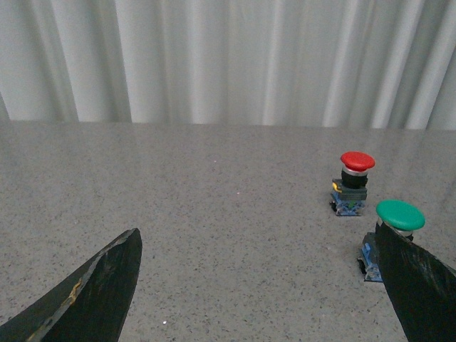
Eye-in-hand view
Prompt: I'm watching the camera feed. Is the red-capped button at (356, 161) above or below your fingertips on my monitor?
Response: above

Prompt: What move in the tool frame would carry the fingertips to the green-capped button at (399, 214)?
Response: 13.7cm to the right; 8.4cm down; 11.4cm forward

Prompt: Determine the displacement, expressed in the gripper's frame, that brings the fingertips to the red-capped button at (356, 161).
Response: 14.0cm to the right; 8.4cm down; 21.5cm forward

